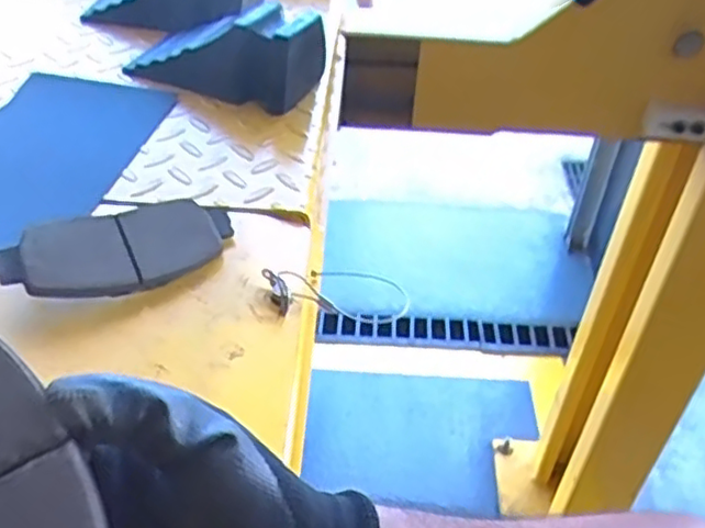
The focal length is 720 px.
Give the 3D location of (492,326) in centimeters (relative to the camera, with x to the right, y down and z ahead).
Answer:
(42.6, 19.0, 219.6)

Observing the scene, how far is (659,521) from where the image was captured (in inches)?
14.51

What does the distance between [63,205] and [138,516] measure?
31.2cm

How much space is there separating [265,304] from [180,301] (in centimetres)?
5.2

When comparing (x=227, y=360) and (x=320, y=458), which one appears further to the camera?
(x=320, y=458)

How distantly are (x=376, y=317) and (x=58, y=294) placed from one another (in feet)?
5.671

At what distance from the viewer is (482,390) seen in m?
2.009

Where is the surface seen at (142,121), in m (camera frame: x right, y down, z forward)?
(-0.178, -0.121, 0.613)

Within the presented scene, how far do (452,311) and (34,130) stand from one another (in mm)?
1828

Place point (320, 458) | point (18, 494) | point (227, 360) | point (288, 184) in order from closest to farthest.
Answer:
point (18, 494), point (227, 360), point (288, 184), point (320, 458)

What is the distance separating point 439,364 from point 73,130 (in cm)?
164.0

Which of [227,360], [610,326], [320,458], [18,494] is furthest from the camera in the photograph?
[320,458]

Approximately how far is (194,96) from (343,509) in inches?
17.73

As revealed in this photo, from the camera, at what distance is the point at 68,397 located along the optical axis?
252 millimetres

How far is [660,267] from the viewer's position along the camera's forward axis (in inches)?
52.16

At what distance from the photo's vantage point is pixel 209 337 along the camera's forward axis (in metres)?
0.429

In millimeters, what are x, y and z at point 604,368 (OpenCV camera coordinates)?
(530, 219, 1516)

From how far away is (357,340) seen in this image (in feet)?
6.930

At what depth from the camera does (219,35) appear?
632 millimetres

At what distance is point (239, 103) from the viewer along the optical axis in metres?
0.660

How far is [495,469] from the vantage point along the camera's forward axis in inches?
69.95

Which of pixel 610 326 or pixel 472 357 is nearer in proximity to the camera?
pixel 610 326

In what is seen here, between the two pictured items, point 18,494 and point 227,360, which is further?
point 227,360
